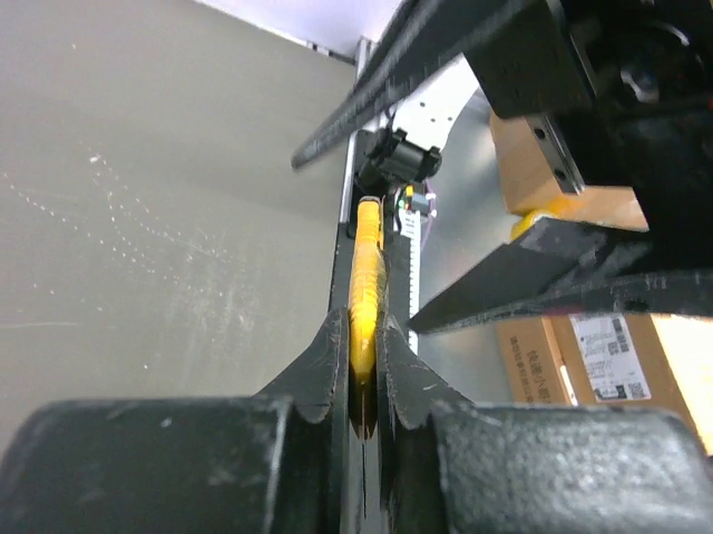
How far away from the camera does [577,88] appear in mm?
131

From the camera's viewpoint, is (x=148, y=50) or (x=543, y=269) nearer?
(x=543, y=269)

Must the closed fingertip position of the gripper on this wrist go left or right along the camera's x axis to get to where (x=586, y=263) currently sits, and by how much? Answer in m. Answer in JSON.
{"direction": "right", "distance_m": 0.074}

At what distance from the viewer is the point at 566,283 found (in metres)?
0.14

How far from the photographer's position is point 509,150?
765 millimetres

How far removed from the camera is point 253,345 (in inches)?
20.05

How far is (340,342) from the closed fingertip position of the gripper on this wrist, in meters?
0.04

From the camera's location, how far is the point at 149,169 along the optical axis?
53.9cm

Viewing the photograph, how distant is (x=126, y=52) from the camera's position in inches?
23.20

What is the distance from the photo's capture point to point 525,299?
149 millimetres

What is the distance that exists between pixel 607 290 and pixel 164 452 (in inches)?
5.44

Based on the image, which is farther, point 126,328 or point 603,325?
point 603,325

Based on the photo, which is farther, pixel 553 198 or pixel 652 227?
pixel 553 198

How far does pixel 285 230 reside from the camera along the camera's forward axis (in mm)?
584

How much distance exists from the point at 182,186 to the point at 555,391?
540 mm

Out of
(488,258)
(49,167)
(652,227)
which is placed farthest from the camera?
(49,167)

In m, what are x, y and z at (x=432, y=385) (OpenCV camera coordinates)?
(0.014, 0.023, 0.084)

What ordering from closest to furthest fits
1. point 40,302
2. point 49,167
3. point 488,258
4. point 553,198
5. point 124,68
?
1. point 488,258
2. point 40,302
3. point 49,167
4. point 124,68
5. point 553,198

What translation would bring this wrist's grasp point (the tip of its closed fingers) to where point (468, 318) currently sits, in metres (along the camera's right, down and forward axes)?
(0.038, 0.000, 0.011)

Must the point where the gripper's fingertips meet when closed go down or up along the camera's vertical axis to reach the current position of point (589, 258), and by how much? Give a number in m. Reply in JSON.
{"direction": "up", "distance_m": 0.022}

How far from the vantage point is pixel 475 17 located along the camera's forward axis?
0.350ft

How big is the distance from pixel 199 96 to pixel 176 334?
343mm

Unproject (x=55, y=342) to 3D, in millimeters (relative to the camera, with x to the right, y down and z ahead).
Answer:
(-308, 75, 432)

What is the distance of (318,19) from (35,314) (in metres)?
0.64

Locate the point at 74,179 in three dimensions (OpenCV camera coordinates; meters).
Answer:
(-0.333, -0.102, 0.498)

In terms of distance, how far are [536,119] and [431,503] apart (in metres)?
0.16

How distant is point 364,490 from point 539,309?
412 millimetres
